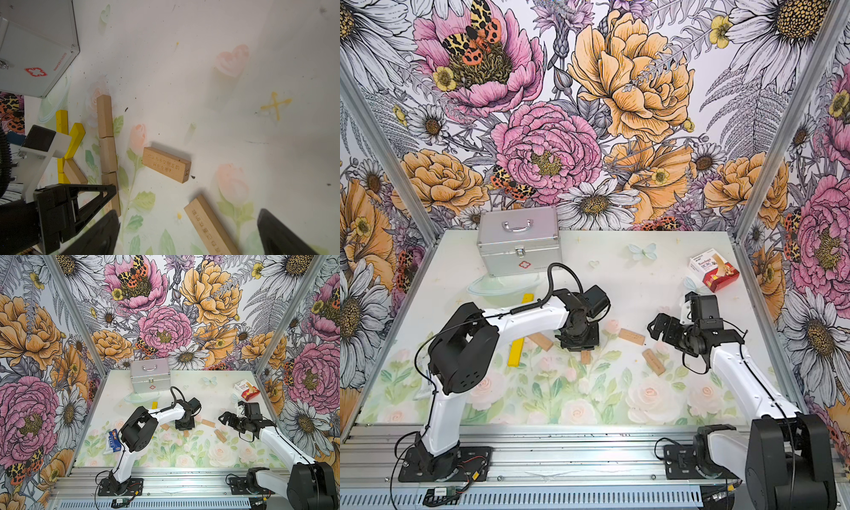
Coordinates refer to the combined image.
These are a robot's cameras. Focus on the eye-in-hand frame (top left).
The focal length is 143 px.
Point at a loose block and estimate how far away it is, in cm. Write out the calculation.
Pixel: (210, 227)
Edges: (200, 237), (221, 224)
Size in the image = √((221 − 200)² + (237 − 224)²) = 25 px
Real size ≈ 2.9 cm
Depth = focal length × real size ÷ size in the image = 143 × 2.9 ÷ 25 = 16.6 cm
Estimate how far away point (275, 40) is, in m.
0.14
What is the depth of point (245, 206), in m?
0.16
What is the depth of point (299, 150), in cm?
13.4
